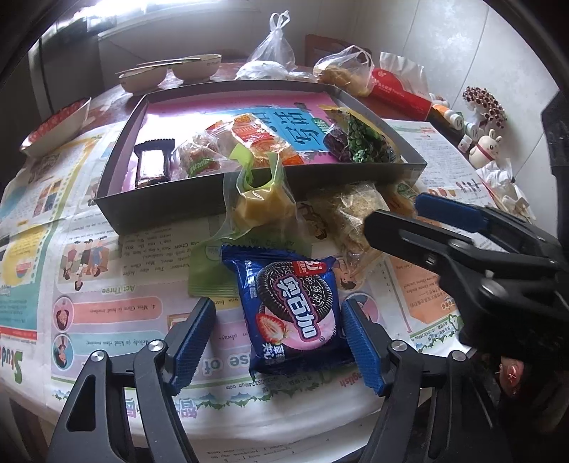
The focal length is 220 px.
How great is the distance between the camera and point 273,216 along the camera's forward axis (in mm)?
120

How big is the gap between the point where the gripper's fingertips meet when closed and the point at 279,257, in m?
0.029

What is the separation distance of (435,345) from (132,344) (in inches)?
8.08

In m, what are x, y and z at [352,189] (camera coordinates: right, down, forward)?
(0.055, -0.041, 0.157)

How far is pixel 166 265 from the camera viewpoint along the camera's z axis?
13.2cm

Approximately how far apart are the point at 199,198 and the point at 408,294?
0.550 feet

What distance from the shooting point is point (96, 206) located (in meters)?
0.149

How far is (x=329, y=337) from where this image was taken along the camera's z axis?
3.82 inches

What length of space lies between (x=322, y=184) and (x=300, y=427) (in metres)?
0.166

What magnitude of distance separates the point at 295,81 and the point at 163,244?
310 mm

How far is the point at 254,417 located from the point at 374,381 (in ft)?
0.221

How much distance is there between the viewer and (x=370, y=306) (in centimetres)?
13.6

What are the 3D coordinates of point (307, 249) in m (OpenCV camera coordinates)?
(0.019, 0.003, 0.149)

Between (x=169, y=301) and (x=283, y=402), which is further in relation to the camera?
(x=169, y=301)

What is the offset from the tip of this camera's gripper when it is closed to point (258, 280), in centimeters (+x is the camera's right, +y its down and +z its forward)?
(-1.1, -1.6, -2.2)

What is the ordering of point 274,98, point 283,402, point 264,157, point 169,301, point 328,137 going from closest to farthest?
point 283,402
point 169,301
point 264,157
point 328,137
point 274,98

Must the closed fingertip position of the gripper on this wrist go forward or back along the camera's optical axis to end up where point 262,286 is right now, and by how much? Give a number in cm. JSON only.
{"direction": "back", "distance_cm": 2.4}

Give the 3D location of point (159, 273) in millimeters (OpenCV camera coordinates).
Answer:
(-80, 19, 128)

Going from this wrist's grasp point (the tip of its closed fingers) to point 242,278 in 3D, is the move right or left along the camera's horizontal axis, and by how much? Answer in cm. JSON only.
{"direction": "left", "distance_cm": 1.9}

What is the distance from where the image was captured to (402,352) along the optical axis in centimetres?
6.7

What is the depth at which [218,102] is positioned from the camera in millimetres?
257

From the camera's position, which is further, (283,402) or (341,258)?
(341,258)

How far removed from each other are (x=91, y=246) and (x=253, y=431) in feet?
0.565

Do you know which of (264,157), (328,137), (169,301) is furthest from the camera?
(328,137)

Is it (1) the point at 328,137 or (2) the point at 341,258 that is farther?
(1) the point at 328,137

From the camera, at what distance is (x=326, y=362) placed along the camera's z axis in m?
0.103

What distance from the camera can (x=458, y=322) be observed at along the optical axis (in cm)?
13.2
